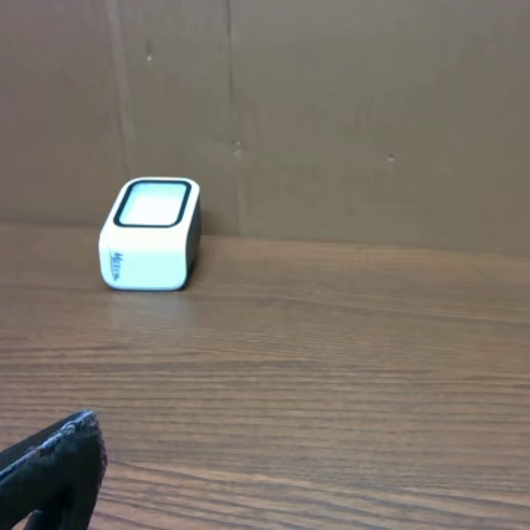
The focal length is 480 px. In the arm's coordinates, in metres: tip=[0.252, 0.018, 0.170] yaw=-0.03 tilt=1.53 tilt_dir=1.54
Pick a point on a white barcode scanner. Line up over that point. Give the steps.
White barcode scanner: at (150, 234)
Spot straight below the gripper: below the picture
Error right in the picture ≈ -0.183 m
Error up in the picture ≈ 0.379 m
Picture right, in the arm's axes = (cos(yaw), sin(yaw)) = (cos(-0.03), sin(-0.03)) = (1.000, -0.030)
Picture up, in the arm's axes = (-sin(yaw), cos(yaw)) = (0.030, 1.000)
Move = error right · picture right + error up · picture up = -0.183 · (1.000, -0.030) + 0.379 · (0.030, 1.000) = (-0.172, 0.384) m
Goal = tip + move = (0.252, 0.018) + (-0.172, 0.384) = (0.080, 0.402) m
Length of the move = √((-0.172)² + 0.384²) = 0.421 m
Lined up before the move (within 0.02 m)? 0.421 ≥ 0.02, so no
